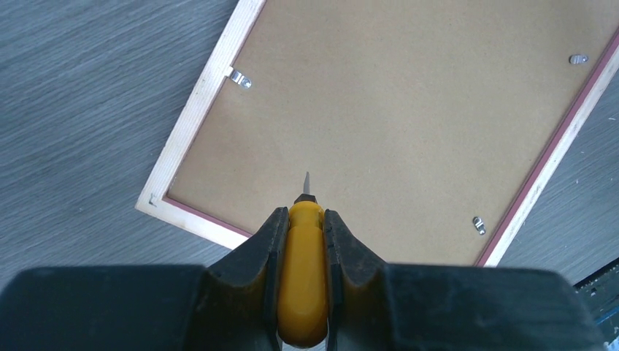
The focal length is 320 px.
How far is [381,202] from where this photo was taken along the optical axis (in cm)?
29.7

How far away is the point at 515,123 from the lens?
12.25 inches

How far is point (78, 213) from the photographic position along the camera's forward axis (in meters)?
0.249

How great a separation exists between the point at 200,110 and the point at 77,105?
0.292 ft

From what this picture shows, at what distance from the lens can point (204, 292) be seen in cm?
3.6

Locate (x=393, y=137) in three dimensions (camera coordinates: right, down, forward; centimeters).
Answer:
(7.6, -3.6, 28.6)

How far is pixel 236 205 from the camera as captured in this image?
0.274 m

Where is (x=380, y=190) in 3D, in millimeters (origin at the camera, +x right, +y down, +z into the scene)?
(67, 12, 294)

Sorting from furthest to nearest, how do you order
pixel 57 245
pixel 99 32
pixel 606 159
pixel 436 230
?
pixel 606 159 > pixel 436 230 > pixel 57 245 > pixel 99 32

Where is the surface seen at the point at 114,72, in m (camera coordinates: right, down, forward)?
(-0.146, -0.079, 0.235)

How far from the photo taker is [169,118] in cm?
25.0

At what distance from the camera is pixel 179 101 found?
0.817ft

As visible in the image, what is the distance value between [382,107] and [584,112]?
22.9 cm

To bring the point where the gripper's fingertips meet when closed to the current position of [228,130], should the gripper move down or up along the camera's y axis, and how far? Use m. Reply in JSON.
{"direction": "up", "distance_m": 0.056}

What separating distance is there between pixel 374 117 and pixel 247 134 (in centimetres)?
11.1

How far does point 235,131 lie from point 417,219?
19.1 cm

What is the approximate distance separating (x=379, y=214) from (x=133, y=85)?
0.236 meters

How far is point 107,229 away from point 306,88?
0.200 metres

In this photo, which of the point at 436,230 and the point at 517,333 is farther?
the point at 436,230

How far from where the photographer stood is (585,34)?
31.1cm

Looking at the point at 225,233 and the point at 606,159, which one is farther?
the point at 606,159

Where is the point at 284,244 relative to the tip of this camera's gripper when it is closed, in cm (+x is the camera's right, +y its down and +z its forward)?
(-0.6, 0.4, -4.6)

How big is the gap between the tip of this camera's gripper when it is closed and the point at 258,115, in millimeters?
135

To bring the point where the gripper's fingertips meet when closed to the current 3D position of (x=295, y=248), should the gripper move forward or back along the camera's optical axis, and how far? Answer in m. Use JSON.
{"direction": "back", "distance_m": 0.044}

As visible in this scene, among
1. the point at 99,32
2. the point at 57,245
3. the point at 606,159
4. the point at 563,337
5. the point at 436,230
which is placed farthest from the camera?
the point at 606,159

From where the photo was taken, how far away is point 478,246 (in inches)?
13.15
